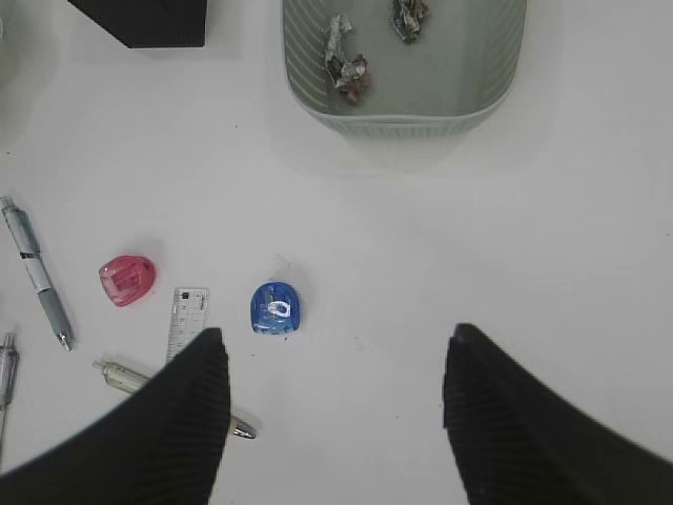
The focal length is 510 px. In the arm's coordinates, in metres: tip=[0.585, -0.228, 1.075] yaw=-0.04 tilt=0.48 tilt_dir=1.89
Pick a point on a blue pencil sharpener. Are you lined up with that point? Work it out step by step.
Blue pencil sharpener: at (274, 305)
Spot straight below the gripper: (393, 271)
Offset right in the picture ≈ -0.091 m
Offset up in the picture ≈ -0.025 m
Picture right, in the arm's axes = (cos(yaw), sin(yaw)) = (cos(-0.04), sin(-0.04)) = (0.999, -0.040)
Picture up, in the arm's axes = (-sin(yaw), cos(yaw)) = (0.040, 0.999)
Move = offset right * picture right + offset up * picture up = -0.091 * (0.999, -0.040) + (-0.025) * (0.040, 0.999) = (-0.092, -0.021) m
Target = tip + move = (0.585, -0.228) + (-0.092, -0.021) = (0.493, -0.249) m
Distance to move = sqrt((-0.092)^2 + (-0.021)^2) = 0.094 m
Lined up (within 0.02 m)? 0.094 >= 0.02, so no
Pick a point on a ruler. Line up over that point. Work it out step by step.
Ruler: at (190, 300)
Spot straight below the gripper: (393, 271)
Offset right in the picture ≈ -0.169 m
Offset up in the picture ≈ -0.024 m
Picture right, in the arm's axes = (cos(yaw), sin(yaw)) = (cos(-0.04), sin(-0.04)) = (0.999, -0.040)
Picture up, in the arm's axes = (-sin(yaw), cos(yaw)) = (0.040, 0.999)
Move = offset right * picture right + offset up * picture up = -0.169 * (0.999, -0.040) + (-0.024) * (0.040, 0.999) = (-0.170, -0.017) m
Target = tip + move = (0.585, -0.228) + (-0.170, -0.017) = (0.415, -0.245) m
Distance to move = sqrt((-0.170)^2 + (-0.017)^2) = 0.171 m
Lined up already (within 0.02 m)? 0.171 >= 0.02, so no
